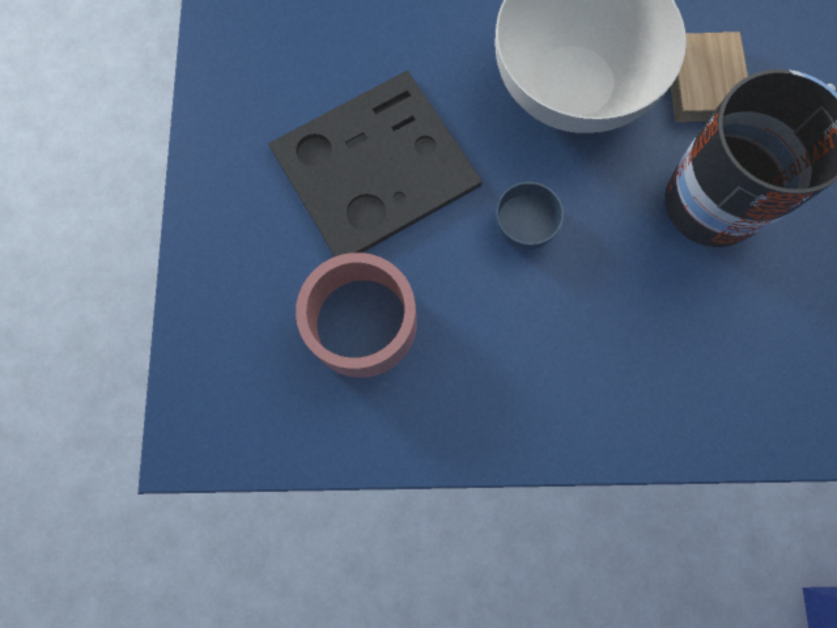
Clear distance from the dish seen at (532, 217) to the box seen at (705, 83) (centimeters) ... 14
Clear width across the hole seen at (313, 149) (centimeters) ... 3
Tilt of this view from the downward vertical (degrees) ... 14
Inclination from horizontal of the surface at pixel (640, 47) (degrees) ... 46
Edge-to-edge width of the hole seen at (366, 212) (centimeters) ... 3
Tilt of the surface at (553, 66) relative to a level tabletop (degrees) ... 0
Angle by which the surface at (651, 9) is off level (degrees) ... 75
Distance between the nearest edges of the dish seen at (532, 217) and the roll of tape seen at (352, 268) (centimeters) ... 9
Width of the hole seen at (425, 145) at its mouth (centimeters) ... 2
